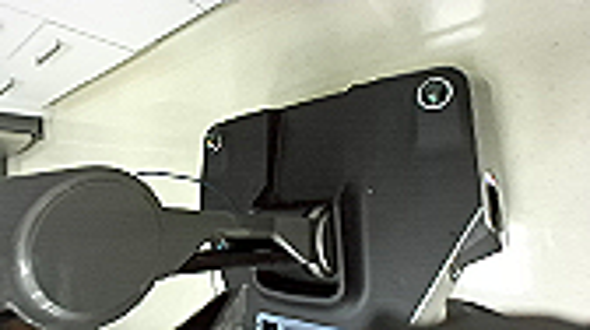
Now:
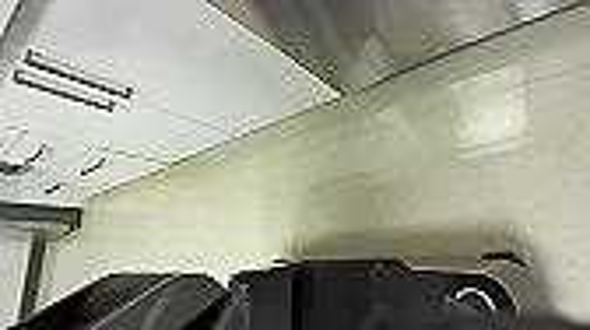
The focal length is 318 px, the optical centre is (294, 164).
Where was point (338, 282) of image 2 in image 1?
[312, 115]
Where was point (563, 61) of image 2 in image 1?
out of view
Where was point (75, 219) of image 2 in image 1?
[36, 130]
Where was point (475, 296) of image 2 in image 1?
[436, 82]
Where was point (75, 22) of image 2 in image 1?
out of view
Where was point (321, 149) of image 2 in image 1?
[294, 15]
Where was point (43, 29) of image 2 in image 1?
out of view
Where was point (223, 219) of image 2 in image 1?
[196, 103]
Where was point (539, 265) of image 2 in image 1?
[493, 93]
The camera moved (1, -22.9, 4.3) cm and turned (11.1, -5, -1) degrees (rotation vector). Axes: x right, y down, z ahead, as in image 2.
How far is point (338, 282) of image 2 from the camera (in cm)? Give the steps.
Match in image 1: (312, 115)
Lens distortion: small
With the camera's turn undone = (312, 115) rotated by (-11.1, 5, 1) degrees = (340, 177)
Parallax in y = 177 - 282 = -105 px
Pixels from centre = 177 - 164 = 13 px
Depth = (focal length * move down - pixels from centre * move ahead) / parallax = (318 * (-22.9) - 13 * 4.3) / (-105) = (-7282.2 - 55.9) / (-105) = -7338.1 / (-105) = 69.9 cm
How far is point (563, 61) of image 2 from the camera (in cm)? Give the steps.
Match in image 1: out of view, so can't triangulate
Depth by eye ~ 71.2 cm
